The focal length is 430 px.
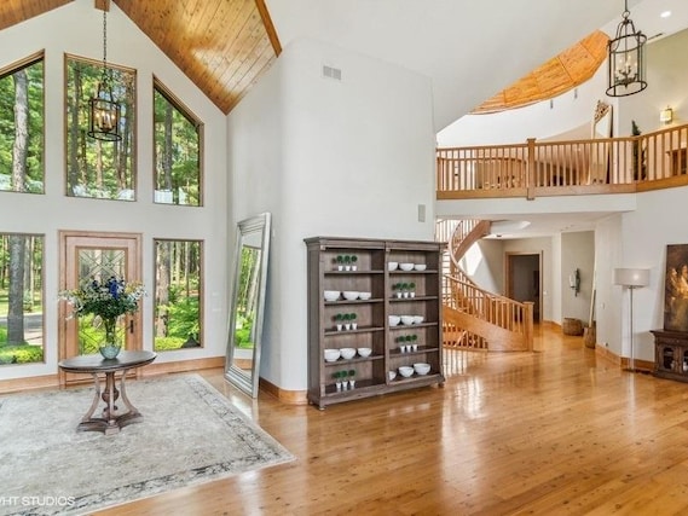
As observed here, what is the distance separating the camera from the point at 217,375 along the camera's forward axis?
6582 millimetres

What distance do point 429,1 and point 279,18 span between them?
1730 millimetres

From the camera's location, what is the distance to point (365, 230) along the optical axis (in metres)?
5.49

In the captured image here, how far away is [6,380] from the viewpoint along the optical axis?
5813 millimetres

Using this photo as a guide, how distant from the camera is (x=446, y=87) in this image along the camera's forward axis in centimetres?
635

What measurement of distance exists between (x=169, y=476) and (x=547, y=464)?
2.87 m

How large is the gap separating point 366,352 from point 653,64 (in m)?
8.36

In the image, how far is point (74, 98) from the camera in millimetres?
6437

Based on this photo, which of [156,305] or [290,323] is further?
[156,305]

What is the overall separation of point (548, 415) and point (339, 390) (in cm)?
226

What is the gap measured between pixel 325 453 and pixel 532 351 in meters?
6.02

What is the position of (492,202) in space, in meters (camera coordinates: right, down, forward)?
(2.73, -1.02, 7.84)

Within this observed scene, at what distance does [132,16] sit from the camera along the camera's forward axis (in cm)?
663

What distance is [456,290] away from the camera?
8827 millimetres

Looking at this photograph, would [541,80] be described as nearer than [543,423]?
No

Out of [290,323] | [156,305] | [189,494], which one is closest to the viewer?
[189,494]

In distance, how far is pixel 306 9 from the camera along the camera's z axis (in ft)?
15.9

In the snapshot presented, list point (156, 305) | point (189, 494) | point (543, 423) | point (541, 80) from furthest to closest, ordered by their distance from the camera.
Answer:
1. point (541, 80)
2. point (156, 305)
3. point (543, 423)
4. point (189, 494)

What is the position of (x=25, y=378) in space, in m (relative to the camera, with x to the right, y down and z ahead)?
(-4.23, 1.61, 5.91)

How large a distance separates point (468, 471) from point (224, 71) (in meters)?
6.05

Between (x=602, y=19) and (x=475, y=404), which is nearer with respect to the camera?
(x=475, y=404)

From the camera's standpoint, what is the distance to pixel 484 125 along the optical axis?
12.2 m

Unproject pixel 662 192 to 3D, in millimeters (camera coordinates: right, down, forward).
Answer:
(4991, -1025, 6632)
